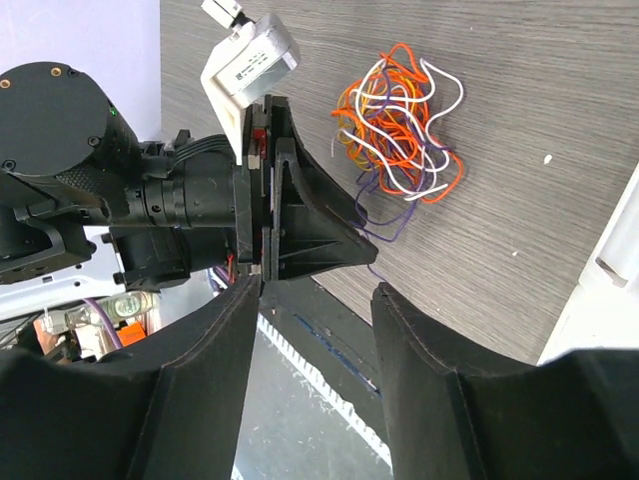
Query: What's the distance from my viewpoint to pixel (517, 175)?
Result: 24.3 cm.
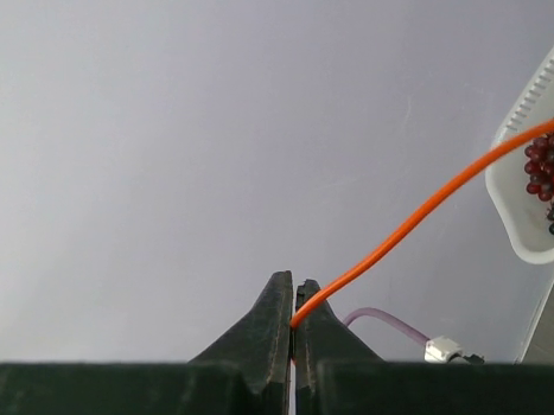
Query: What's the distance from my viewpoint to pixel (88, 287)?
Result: 72.5 cm.
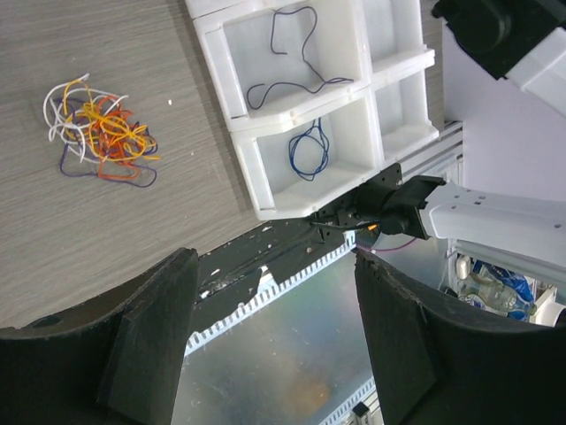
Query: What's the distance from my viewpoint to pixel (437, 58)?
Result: 63.0 cm.
